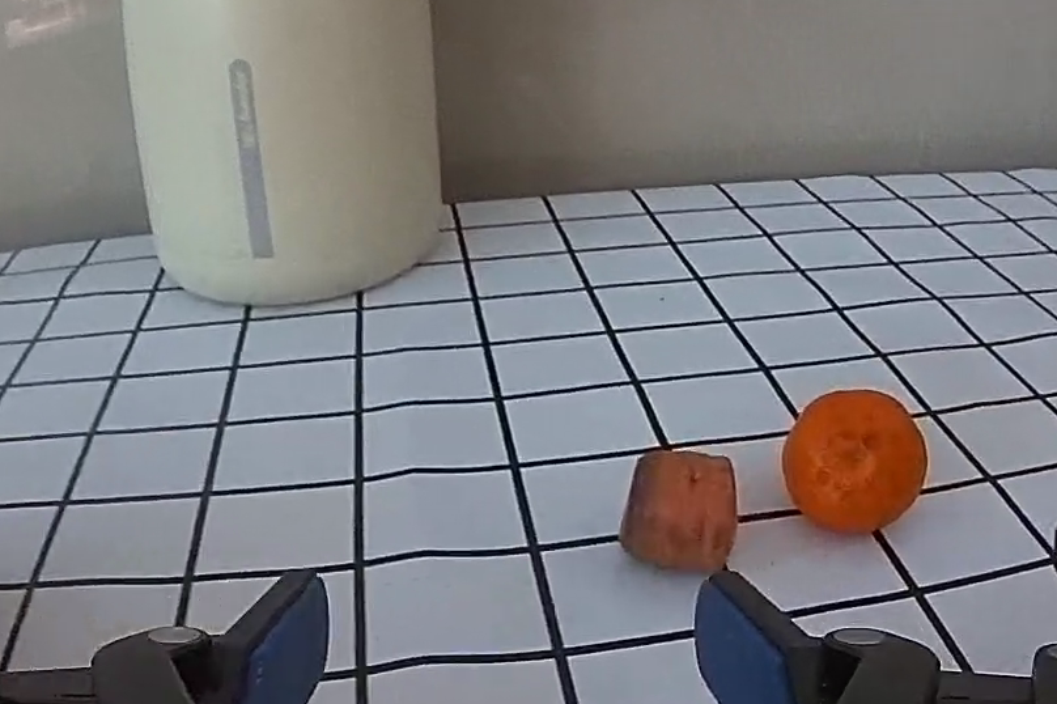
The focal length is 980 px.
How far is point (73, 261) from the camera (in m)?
0.46
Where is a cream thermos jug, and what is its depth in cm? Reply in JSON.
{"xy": [276, 21], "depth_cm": 34.6}
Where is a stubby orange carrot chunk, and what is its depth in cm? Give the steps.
Location: (683, 493)
Endpoints: (671, 569), (691, 451)
Size in pixels = √((691 − 671)² + (569 − 451)²) = 120 px
Physical size ≈ 3.0 cm
Depth = focal length × physical size ÷ size in pixels = 980 × 3.0 ÷ 120 = 24.5 cm
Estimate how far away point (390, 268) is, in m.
0.41
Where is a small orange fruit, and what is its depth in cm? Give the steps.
Location: (850, 453)
Endpoints: (854, 390), (854, 533)
Size in pixels = 533 − 390 = 143 px
Physical size ≈ 3.8 cm
Depth = focal length × physical size ÷ size in pixels = 980 × 3.8 ÷ 143 = 26.0 cm
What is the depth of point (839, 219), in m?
0.47
